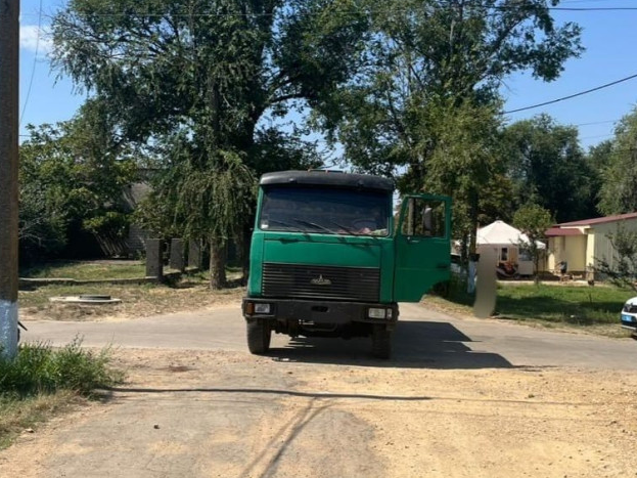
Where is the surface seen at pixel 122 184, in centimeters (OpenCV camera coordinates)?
(-940, -261, 3621)

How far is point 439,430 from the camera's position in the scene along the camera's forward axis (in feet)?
23.3

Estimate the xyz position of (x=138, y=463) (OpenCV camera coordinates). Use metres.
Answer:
(-1.39, 1.73, 5.86)

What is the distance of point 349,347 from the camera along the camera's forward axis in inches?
523

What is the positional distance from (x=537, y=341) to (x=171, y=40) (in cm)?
1736

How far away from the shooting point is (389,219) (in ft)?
37.9

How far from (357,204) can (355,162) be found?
44.9ft

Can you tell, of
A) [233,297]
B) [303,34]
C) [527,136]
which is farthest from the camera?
[527,136]

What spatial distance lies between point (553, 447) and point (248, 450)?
2691mm

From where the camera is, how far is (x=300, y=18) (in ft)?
89.0

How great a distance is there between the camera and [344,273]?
11.0 metres

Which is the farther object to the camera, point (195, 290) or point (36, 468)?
point (195, 290)

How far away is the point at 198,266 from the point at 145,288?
723 cm

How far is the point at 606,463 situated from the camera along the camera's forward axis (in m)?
6.08

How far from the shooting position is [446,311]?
2145 cm

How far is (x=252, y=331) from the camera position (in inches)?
461

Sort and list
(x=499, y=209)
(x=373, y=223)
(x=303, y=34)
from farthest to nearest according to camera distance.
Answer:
(x=499, y=209), (x=303, y=34), (x=373, y=223)

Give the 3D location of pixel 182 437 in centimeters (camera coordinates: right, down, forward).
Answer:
(-119, 174, 661)

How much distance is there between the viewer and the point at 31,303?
1874 cm

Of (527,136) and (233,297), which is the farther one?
(527,136)

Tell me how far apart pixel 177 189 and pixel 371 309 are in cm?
1601

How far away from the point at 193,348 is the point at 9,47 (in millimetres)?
5839
